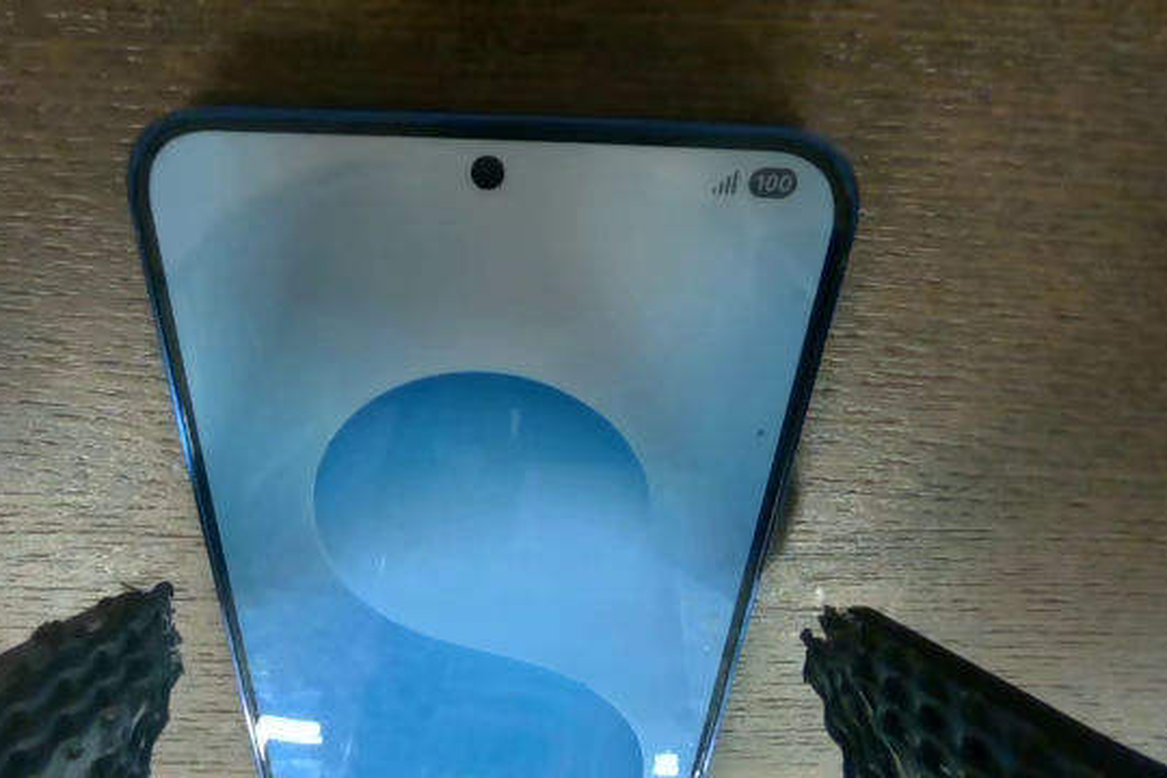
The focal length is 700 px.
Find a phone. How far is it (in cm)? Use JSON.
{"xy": [495, 310], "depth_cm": 8.0}
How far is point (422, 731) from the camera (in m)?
0.114
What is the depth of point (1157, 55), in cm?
7.5
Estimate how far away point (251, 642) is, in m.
0.107
